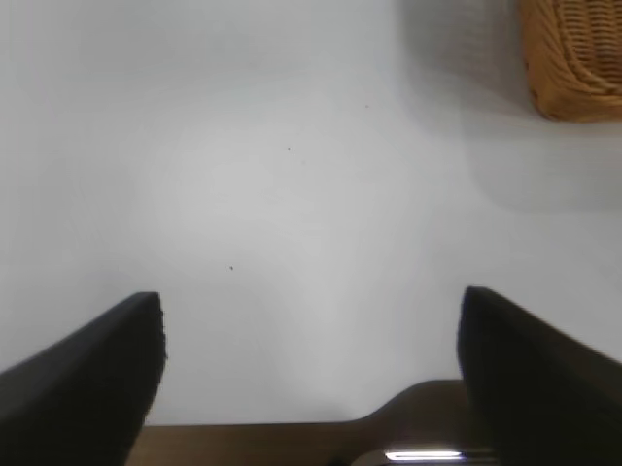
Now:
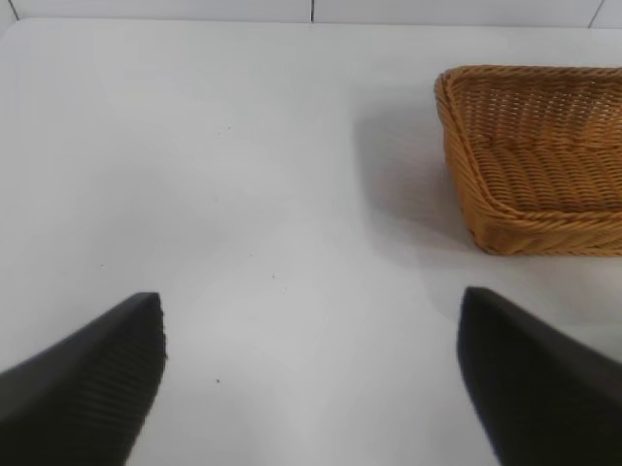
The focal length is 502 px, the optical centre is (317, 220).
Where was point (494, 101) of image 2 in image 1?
out of view
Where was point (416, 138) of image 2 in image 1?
out of view
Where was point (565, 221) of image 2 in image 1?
out of view
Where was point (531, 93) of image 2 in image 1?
out of view
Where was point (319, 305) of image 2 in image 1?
[346, 183]
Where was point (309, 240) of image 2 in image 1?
[336, 100]
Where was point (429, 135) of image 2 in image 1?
out of view
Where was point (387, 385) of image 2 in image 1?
[418, 276]
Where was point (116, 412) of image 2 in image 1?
on the gripper
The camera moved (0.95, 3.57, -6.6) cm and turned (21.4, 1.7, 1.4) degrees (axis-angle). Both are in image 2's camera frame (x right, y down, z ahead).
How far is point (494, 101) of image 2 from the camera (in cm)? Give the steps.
In image 1: out of view, so can't triangulate
Depth ≈ 50.1 cm
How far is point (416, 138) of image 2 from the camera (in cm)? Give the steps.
In image 1: out of view, so can't triangulate
Depth ≈ 54.6 cm
